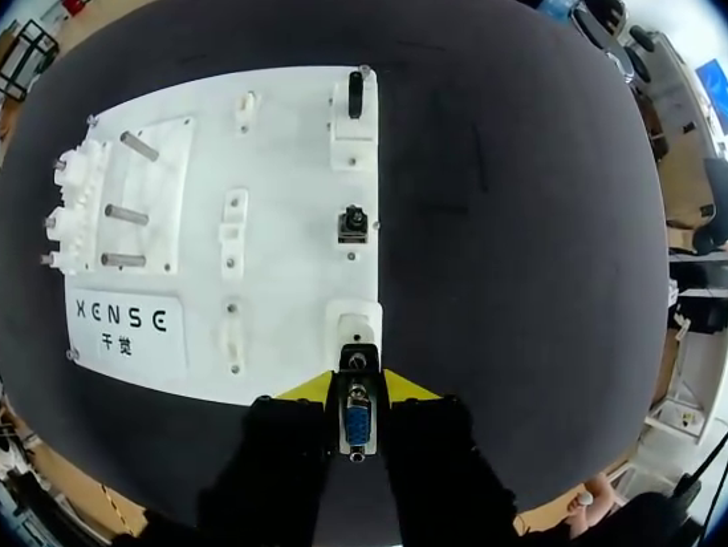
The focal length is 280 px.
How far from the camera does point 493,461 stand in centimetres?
20.1

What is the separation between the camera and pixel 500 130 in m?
0.200

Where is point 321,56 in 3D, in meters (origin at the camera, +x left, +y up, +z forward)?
(0.037, 0.185, 0.184)

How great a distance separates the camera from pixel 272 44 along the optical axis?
180 mm

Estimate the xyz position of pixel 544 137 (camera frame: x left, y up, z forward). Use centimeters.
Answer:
(-17.2, 13.1, 20.5)

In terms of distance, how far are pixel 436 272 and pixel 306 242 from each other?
0.092 metres

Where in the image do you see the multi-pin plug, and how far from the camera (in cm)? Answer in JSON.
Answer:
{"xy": [357, 428], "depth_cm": 9.2}

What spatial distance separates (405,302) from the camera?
192mm

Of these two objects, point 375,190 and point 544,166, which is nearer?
point 375,190

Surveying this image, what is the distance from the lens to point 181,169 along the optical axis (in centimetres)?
16.2

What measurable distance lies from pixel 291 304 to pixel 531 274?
0.187 meters

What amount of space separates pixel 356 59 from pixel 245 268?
0.631ft

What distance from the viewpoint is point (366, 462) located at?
188 mm

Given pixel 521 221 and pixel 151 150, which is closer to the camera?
pixel 151 150

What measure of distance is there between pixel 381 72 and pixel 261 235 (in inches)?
6.47

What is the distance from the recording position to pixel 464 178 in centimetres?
19.7

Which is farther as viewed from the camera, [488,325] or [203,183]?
[488,325]

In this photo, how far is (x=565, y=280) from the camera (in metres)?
0.207
